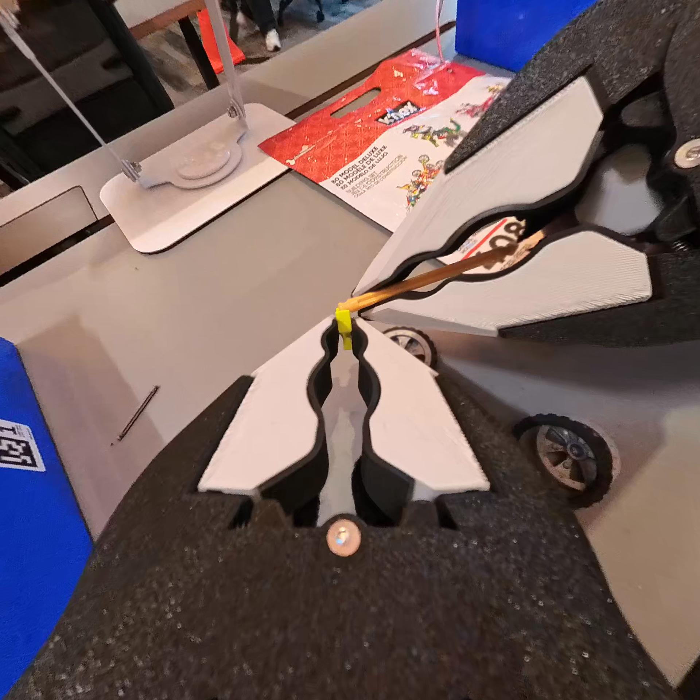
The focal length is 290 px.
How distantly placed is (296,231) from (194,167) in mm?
162

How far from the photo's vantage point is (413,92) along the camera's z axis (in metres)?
0.332

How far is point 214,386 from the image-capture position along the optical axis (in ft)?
0.691

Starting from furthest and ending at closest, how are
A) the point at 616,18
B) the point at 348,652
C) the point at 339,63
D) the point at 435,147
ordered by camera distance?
1. the point at 339,63
2. the point at 435,147
3. the point at 616,18
4. the point at 348,652

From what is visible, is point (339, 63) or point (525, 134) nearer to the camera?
point (525, 134)

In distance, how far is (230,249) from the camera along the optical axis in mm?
273

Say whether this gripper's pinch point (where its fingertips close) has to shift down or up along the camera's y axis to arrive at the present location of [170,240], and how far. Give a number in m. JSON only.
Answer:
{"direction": "up", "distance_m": 0.091}

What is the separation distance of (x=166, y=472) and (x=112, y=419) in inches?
7.71

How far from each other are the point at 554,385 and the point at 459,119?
0.921 ft

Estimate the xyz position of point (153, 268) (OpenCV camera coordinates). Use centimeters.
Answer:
(-18.5, -7.7, 27.6)

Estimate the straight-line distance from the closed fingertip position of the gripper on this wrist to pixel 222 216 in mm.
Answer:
226

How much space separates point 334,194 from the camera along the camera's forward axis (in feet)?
0.912

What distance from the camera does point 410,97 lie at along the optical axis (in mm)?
330

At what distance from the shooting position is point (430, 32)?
0.410 metres

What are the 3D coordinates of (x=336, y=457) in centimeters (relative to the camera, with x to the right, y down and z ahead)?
(-0.8, 6.5, 17.7)

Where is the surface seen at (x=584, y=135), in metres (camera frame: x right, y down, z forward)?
(0.066, -0.060, 0.083)

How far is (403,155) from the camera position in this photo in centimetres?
28.5

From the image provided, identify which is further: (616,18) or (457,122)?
(457,122)

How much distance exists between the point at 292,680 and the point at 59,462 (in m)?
0.250

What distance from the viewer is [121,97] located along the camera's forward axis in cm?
96.4

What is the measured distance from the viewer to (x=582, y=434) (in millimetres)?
151

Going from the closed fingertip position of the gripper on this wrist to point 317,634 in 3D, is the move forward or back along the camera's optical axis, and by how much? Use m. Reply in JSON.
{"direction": "back", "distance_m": 0.111}

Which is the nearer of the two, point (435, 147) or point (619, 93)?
point (619, 93)

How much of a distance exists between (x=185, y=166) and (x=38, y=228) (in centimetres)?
18.4

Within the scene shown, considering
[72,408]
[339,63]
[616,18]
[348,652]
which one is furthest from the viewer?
[339,63]

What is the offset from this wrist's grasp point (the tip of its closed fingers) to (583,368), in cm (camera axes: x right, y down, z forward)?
(14.2, 2.6, 2.7)
